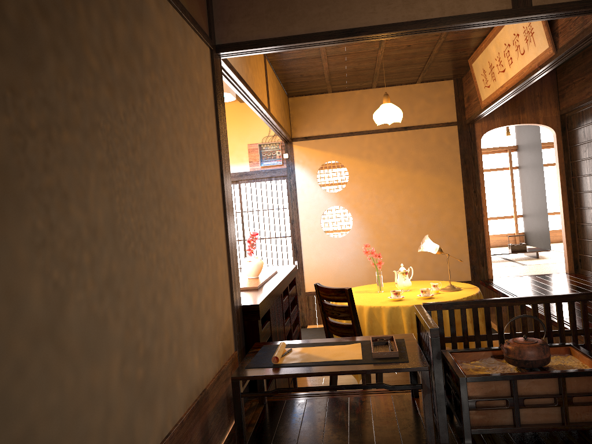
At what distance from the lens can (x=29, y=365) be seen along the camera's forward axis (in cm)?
108

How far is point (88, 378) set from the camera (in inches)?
51.4

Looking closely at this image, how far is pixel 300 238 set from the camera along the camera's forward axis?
679cm

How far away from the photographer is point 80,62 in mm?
1408

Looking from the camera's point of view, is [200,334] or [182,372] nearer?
[182,372]

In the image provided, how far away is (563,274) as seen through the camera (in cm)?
645

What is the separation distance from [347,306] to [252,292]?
660 millimetres

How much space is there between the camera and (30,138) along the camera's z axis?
1155mm

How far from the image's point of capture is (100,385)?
137cm

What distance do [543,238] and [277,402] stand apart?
26.8ft

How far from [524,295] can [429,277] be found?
1.44m

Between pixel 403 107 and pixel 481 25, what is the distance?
12.6 feet

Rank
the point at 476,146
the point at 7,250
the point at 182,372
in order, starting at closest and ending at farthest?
the point at 7,250, the point at 182,372, the point at 476,146

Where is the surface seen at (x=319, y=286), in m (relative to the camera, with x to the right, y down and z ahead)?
(0.17, 0.58, 3.72)

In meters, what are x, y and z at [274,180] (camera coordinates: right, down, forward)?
(-0.29, -0.36, 6.85)

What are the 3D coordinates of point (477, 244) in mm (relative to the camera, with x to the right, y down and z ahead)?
(2325, 482, 6552)

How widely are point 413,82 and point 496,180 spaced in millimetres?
9158

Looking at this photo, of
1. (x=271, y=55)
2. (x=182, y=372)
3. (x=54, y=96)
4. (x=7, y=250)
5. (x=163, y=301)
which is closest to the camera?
(x=7, y=250)

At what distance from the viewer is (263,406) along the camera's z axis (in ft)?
9.29

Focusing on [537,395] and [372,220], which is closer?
[537,395]

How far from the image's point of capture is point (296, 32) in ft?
9.52

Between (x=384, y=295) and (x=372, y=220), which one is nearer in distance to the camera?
(x=384, y=295)

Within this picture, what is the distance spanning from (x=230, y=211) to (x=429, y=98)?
4.47 m
